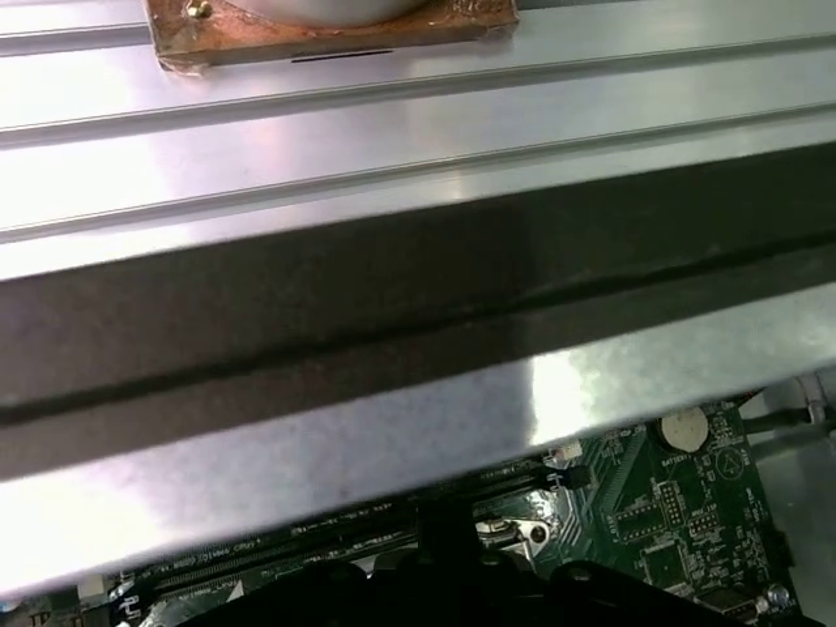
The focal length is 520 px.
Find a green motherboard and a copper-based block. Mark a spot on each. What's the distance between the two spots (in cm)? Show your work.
Green motherboard: pixel (674, 516), depth ~ 19.4 cm
Copper-based block: pixel (218, 33), depth ~ 20.7 cm
Offset across the image ~ 26.0 cm
Depth offset = 20.7 - 19.4 = 1.3 cm
Total distance = sqrt(offset across the image**2 + depth offset**2) = sqrt(26.0**2 + 1.3**2) = 26.0 cm
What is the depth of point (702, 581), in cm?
19.1
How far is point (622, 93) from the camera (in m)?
0.250
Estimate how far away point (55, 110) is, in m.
0.197
